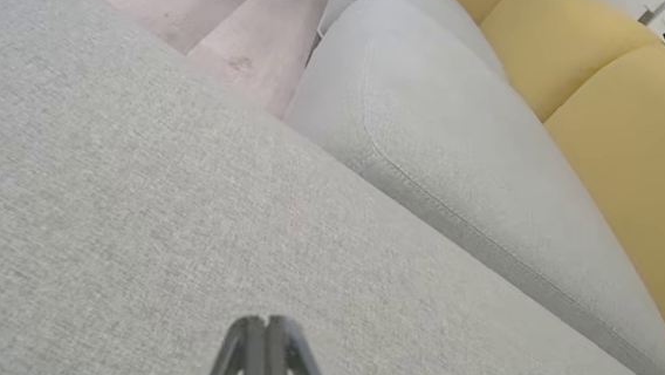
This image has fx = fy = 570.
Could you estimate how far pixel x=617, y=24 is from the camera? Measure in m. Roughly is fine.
1.77 meters

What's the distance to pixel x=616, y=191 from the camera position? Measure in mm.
1204 millimeters

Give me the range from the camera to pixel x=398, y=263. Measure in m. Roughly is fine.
0.32 meters

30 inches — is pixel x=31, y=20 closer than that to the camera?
Yes

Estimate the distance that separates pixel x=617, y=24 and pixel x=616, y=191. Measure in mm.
758 millimeters

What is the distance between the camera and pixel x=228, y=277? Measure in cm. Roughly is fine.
22 centimeters

